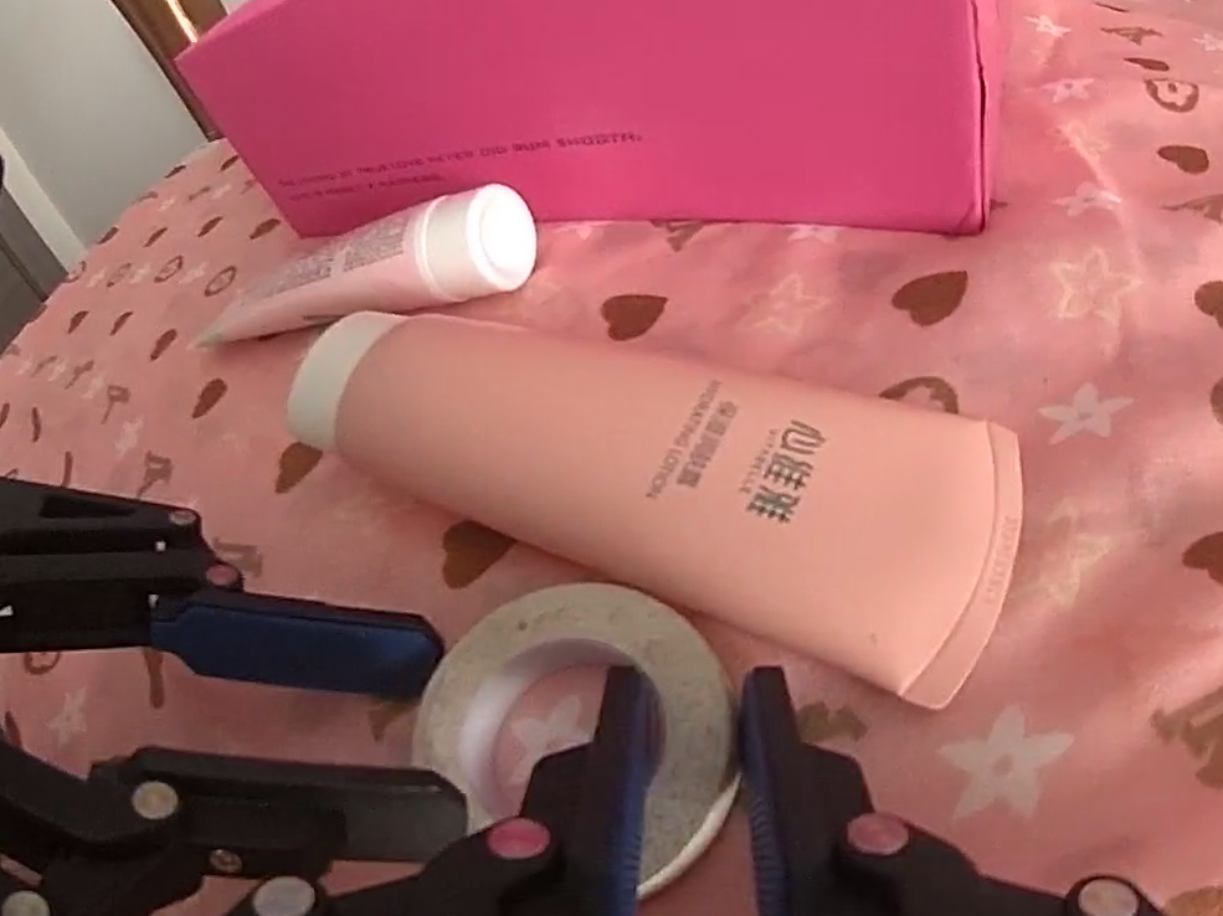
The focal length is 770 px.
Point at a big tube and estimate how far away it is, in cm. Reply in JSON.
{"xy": [674, 516], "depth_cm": 13.5}
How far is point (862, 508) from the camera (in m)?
0.13
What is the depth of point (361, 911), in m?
0.07
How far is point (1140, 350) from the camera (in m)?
0.15
